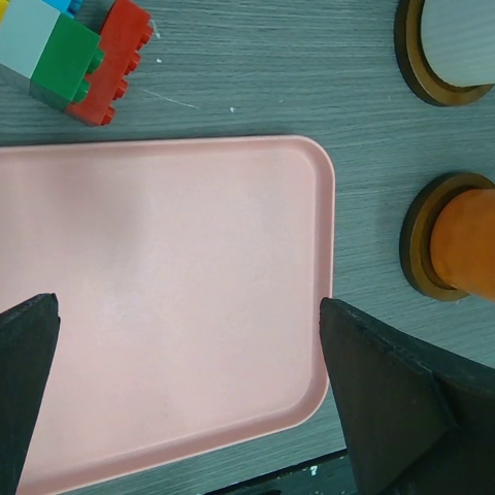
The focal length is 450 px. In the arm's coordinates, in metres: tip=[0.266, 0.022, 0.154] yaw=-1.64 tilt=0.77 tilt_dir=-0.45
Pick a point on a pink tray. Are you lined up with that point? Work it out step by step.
Pink tray: pixel (171, 232)
Spot straight below the gripper: (115, 242)
Offset right in the image ≈ 0.037 m
Offset up in the image ≈ 0.005 m
Image right, in the arm's axes = (cos(yaw), sin(yaw)) = (cos(-1.64), sin(-1.64)) = (-0.069, -0.998)
Image up, in the arm's axes = (-sin(yaw), cos(yaw)) = (0.998, -0.069)
Move = offset right * image right + offset up * image up = 0.037 * (-0.069, -0.998) + 0.005 * (0.998, -0.069) = (0.002, -0.037) m
Target = tip + move = (0.266, 0.022) + (0.002, -0.037) = (0.268, -0.015) m
Length of the move = sqrt(0.002^2 + (-0.037)^2) = 0.037 m
Lined up (within 0.02 m)? 0.037 >= 0.02, so no
